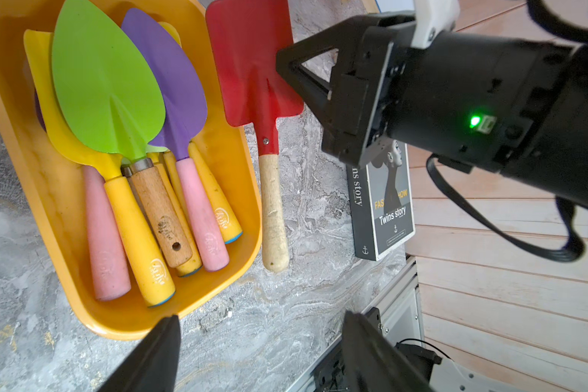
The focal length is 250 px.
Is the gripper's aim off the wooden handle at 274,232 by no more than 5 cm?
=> yes
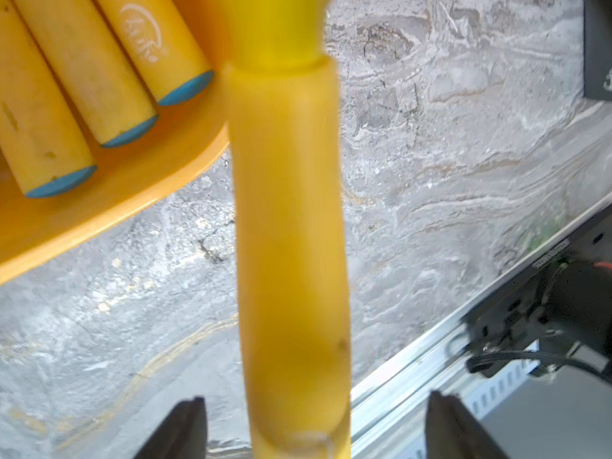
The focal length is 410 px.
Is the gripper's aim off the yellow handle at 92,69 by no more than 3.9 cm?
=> no
